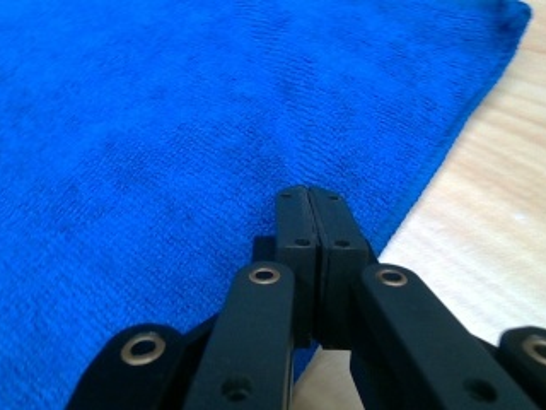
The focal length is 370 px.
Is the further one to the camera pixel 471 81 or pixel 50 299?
pixel 471 81

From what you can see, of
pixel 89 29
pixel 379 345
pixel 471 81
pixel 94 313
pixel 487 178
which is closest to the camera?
pixel 379 345

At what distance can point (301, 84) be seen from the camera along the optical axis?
150 millimetres

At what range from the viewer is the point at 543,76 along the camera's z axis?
5.87 inches

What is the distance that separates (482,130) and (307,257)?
100 mm

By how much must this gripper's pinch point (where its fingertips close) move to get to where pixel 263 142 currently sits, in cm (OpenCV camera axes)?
(-1.3, -2.8, 1.7)

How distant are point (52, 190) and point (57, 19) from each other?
0.104m

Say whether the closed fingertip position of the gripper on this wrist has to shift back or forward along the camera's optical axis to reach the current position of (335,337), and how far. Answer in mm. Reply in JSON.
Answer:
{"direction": "back", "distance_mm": 31}

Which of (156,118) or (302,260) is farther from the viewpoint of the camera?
(156,118)

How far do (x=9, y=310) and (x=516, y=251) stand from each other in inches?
5.81

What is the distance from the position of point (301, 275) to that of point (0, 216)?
10.1 centimetres

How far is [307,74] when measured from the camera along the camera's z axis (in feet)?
0.500

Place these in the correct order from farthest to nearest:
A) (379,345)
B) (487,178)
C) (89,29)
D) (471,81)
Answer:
1. (89,29)
2. (471,81)
3. (487,178)
4. (379,345)

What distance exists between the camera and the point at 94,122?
149 mm

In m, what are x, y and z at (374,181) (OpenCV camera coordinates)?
(0.034, -0.008, 0.125)

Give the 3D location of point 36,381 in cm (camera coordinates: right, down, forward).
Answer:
(-5.7, 4.3, 9.0)

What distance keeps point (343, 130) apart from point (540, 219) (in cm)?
7.2

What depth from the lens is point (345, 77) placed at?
5.98 inches

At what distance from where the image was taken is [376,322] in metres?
0.064

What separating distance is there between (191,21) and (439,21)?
11.2cm

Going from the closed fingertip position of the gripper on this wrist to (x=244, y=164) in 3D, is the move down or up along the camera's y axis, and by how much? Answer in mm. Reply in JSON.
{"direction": "up", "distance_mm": 20}

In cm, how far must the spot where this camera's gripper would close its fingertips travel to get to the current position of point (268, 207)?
1.2

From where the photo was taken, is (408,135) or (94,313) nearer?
(94,313)

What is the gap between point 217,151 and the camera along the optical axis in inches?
5.05

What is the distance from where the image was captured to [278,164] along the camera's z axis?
0.123m

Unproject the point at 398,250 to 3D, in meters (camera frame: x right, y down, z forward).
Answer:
(0.039, 0.014, 0.115)

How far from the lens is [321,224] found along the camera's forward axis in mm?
87
